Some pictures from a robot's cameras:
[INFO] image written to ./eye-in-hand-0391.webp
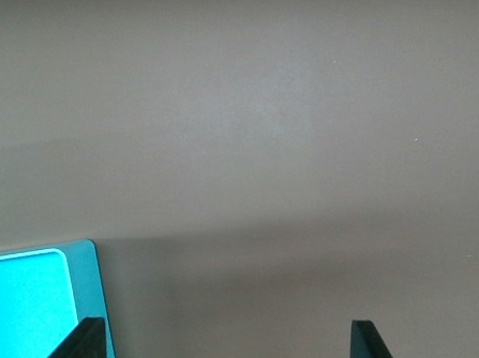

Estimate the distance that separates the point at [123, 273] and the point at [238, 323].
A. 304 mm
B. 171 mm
B. 171 mm

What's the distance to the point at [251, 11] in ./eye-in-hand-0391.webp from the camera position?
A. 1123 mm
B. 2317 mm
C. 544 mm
C. 544 mm

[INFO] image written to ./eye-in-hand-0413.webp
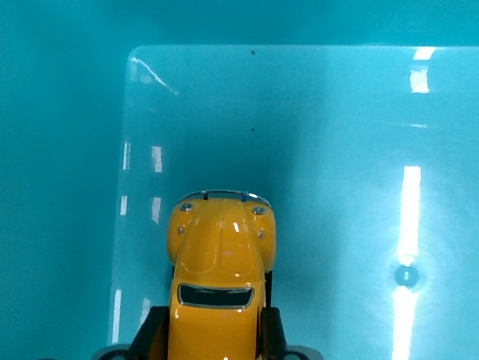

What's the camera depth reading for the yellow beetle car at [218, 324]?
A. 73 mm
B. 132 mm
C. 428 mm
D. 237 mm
B. 132 mm

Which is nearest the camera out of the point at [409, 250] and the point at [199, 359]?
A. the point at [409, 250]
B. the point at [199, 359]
B. the point at [199, 359]

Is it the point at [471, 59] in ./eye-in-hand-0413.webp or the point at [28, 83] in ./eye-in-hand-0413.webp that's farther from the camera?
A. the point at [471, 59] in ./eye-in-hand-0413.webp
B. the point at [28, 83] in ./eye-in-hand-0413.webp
A. the point at [471, 59] in ./eye-in-hand-0413.webp

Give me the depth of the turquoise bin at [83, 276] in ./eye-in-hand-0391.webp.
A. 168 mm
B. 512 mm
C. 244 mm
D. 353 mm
B. 512 mm

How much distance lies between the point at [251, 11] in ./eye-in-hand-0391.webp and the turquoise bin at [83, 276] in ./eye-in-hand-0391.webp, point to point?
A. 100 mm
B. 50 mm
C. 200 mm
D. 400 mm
D. 400 mm

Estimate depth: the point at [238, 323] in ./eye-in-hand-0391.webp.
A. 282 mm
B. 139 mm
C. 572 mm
C. 572 mm

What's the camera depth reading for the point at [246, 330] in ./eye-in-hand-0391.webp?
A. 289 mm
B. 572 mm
B. 572 mm

